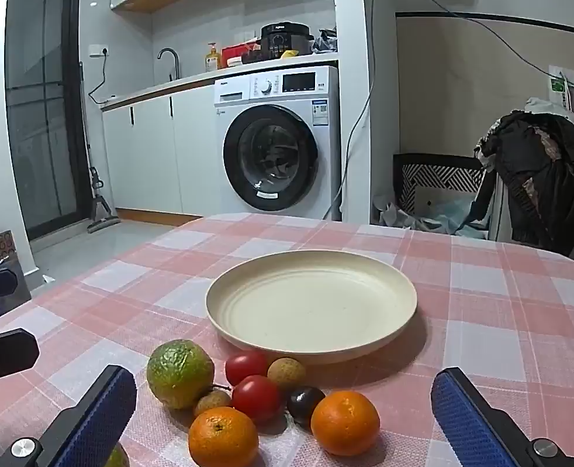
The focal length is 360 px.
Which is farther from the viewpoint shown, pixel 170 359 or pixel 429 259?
pixel 429 259

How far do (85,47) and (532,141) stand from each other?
264.3cm

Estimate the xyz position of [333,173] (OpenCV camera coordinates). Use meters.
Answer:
(0.191, -0.249, 1.466)

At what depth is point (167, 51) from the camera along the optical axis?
240.1 cm

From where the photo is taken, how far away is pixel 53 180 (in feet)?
6.827

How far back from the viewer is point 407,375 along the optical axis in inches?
9.65

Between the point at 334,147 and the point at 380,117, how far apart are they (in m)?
0.273

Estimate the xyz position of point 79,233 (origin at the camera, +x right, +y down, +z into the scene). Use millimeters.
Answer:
(-1482, -32, 2270)

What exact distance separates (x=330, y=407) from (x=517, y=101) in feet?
6.008

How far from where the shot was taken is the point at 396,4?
1.567 m

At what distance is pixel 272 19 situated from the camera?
1.972 metres

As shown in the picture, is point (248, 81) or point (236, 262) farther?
point (248, 81)

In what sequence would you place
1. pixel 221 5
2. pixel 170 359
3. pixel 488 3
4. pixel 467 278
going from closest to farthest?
1. pixel 170 359
2. pixel 467 278
3. pixel 488 3
4. pixel 221 5

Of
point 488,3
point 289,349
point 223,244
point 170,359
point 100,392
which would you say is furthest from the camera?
point 488,3

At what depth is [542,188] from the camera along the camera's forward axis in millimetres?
824

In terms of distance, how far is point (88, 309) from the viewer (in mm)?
363

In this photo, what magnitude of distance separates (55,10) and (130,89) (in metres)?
0.906

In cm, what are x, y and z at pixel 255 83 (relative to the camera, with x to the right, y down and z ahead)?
(-13.6, -66.9, 150.0)

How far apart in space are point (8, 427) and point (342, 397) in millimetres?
255

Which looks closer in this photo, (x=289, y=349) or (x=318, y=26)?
(x=289, y=349)

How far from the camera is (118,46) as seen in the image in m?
2.229

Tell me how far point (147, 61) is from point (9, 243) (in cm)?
185.2

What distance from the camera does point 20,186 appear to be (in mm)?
1867
